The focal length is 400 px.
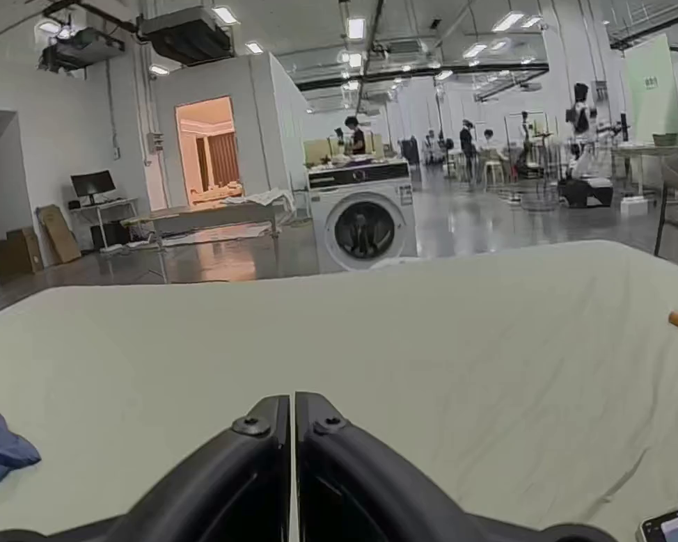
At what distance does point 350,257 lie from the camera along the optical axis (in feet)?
7.756

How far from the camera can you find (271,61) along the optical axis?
6.547 meters

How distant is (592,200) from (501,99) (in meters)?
4.389

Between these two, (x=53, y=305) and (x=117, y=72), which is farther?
(x=117, y=72)

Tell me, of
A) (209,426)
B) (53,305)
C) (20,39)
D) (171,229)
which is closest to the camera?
(209,426)

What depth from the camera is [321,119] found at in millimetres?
8043

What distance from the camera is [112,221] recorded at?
5716 mm

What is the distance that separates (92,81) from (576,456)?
8.019 meters

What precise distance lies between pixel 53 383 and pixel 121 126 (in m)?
6.958

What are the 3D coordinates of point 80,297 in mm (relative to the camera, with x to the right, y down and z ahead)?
(-858, 109, 1134)

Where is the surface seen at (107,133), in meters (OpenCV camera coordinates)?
(-4.171, -2.435, 6.004)

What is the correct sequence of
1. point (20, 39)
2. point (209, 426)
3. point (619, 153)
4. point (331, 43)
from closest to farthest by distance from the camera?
1. point (209, 426)
2. point (619, 153)
3. point (20, 39)
4. point (331, 43)

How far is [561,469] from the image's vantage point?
0.350m

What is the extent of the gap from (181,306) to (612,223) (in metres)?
4.162

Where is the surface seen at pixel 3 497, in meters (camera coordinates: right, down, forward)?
(-0.399, 0.300, 0.318)

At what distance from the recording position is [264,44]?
8.197 m

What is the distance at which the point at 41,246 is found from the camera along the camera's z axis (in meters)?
4.620

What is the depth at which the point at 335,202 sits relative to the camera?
2233mm

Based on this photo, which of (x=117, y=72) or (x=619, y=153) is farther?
(x=117, y=72)

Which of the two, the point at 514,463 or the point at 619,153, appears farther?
the point at 619,153

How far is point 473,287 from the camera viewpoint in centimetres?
90.4

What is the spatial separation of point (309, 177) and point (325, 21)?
8038mm

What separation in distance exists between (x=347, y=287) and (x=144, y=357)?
53.1 centimetres
